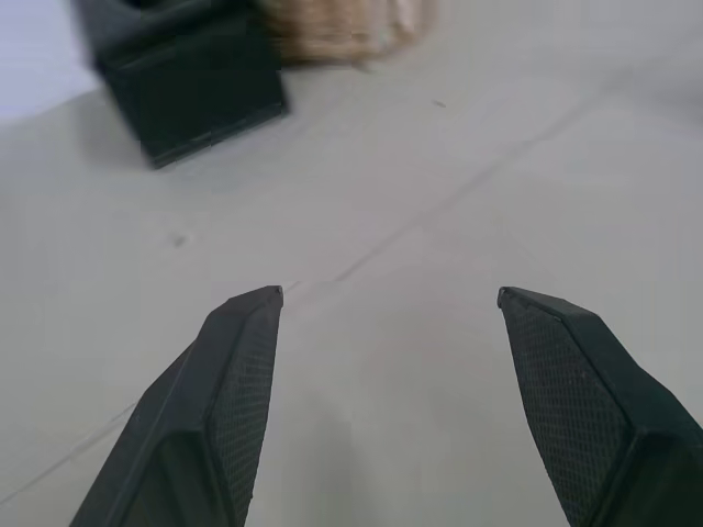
sensor-to-point <556, 396> distance (inches) ... 3.0
nearer the camera, point <618, 451> or point <543, 440> ... point <618, 451>
distance from camera to point <548, 328> (inches) ... 3.1
measured depth of point <252, 334> (inches) ... 3.1
point <556, 396> / point <252, 334> distance (inches) ... 2.1
point <605, 428> distance to camera (inches) ... 2.5
camera range to point <544, 360> (inches) ... 3.2
